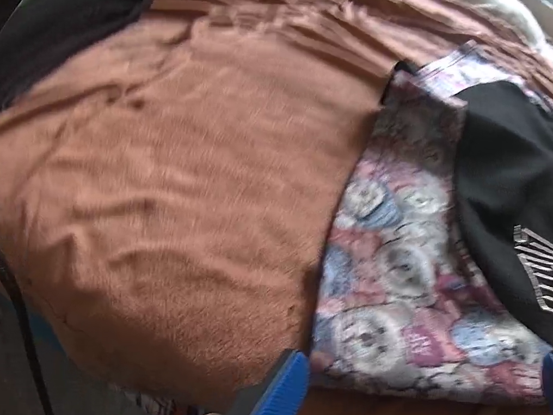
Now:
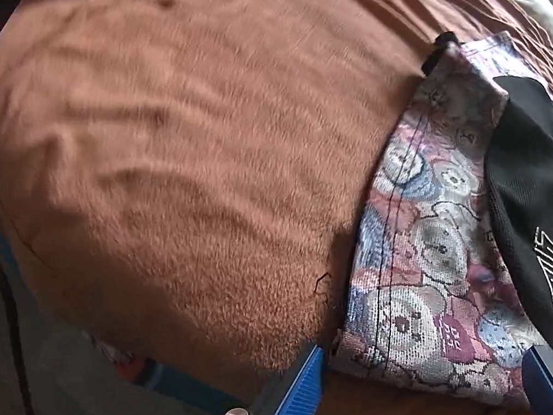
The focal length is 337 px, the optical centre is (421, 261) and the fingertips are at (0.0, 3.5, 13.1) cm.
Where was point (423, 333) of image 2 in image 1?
[389, 344]
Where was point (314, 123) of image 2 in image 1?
[277, 182]
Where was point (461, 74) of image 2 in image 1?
[412, 100]
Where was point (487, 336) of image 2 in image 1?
[461, 339]
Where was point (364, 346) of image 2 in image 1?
[331, 360]
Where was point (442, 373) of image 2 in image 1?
[407, 378]
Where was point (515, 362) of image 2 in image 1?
[492, 360]
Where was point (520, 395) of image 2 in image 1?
[503, 391]
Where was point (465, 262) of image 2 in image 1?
[432, 275]
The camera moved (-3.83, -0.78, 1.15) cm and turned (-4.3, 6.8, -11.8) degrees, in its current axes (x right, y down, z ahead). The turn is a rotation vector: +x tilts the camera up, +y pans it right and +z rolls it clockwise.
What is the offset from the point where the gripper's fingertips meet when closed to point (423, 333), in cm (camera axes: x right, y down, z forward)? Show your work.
Match in image 1: (389, 344)
Lens distortion: small
With the camera's turn undone = (389, 344) rotated by (4.3, -6.8, 11.8) degrees = (335, 307)
Parallax in x = 335 - 423 = -88 px
Pixels from centre = 335 - 421 = -86 px
Depth = (focal length * move right - pixels from centre * move ahead) / parallax = (337 * (-3.83) - (-86) * 1.15) / (-88) = (-1290.71 - (-98.9)) / (-88) = -1191.81 / (-88) = 13.5 cm
Right of the camera = (x - centre x) * depth / focal length = (423 - 421) * 13.5 / 337 = 0.1 cm
Down from the camera = (y - centre y) * depth / focal length = (333 - 261) * 13.5 / 337 = 2.9 cm
Offset = (right, down, depth) - fingertips = (0.1, 2.9, 13.5) - (0.0, 3.5, 13.1) = (0.1, -0.6, 0.4) cm
Between the fingers? maybe
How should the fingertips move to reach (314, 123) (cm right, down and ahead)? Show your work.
Match in image 1: (277, 182)
Lens distortion: large, but it has little effect on this depth
With the camera's turn undone = (277, 182) rotated by (4.3, -6.8, 11.8) degrees = (247, 115)
Parallax in x = 247 - 314 = -67 px
Pixels from centre = 247 - 421 = -174 px
Depth = (focal length * move right - pixels from centre * move ahead) / parallax = (337 * (-3.83) - (-174) * 1.15) / (-67) = (-1290.71 - (-200.1)) / (-67) = -1090.61 / (-67) = 16.3 cm
Right of the camera ~ -5.8 cm
Down from the camera ~ -7.4 cm
Offset = (right, down, depth) - fingertips = (-5.8, -7.4, 16.3) - (0.0, 3.5, 13.1) = (-5.8, -10.9, 3.2) cm
Between the fingers? no
